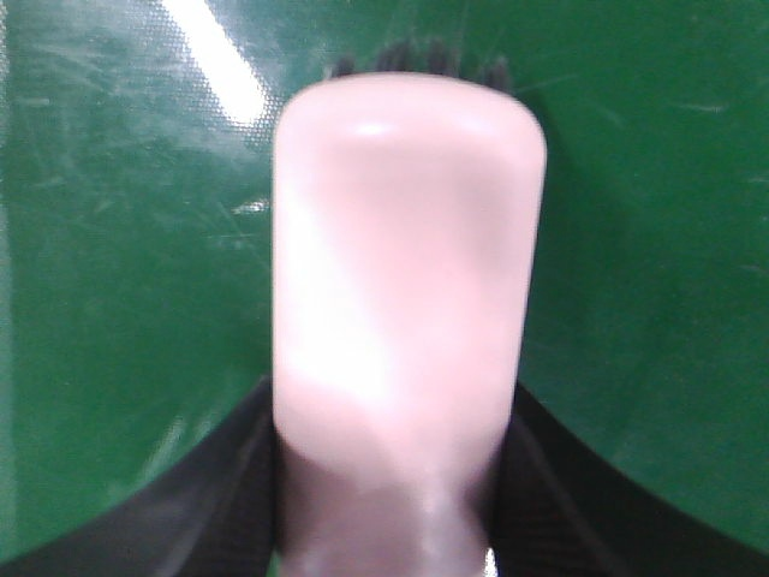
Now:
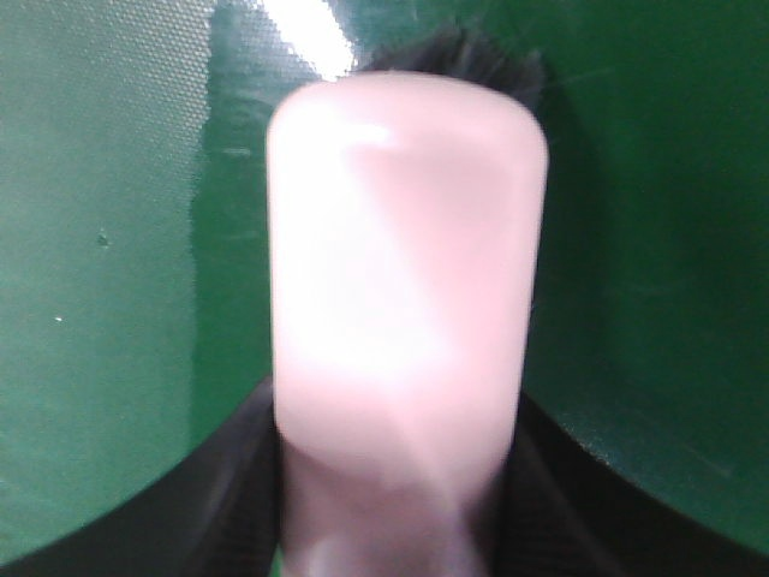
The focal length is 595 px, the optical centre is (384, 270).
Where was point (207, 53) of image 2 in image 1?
[2, 10]
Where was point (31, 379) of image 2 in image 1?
out of view
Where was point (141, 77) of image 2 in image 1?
out of view
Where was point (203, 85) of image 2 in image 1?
[0, 40]
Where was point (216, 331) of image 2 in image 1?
[31, 278]
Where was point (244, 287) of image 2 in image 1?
[54, 232]
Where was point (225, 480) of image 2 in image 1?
on the gripper
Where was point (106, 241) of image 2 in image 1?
out of view
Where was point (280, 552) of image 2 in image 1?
moved
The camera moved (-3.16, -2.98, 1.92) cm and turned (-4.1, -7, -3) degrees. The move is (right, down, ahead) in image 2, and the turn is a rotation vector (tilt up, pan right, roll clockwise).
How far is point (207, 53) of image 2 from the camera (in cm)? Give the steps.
Match in image 1: (2, 10)
Lens distortion: small
Corrected for the turn = (2, 10) rotated by (4.1, 7, 3) degrees = (101, -40)
Shift in x = 101 - 207 = -106 px
Pixels from centre = 101 - 384 = -283 px
Depth = (focal length * move right - pixels from centre * move ahead) / shift = (595 * (-3.16) - (-283) * 1.92) / (-106) = (-1880.2 - (-543.36)) / (-106) = -1336.84 / (-106) = 12.6 cm
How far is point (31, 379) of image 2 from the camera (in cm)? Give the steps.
Match in image 1: out of view, so can't triangulate
Depth ~ 16.8 cm
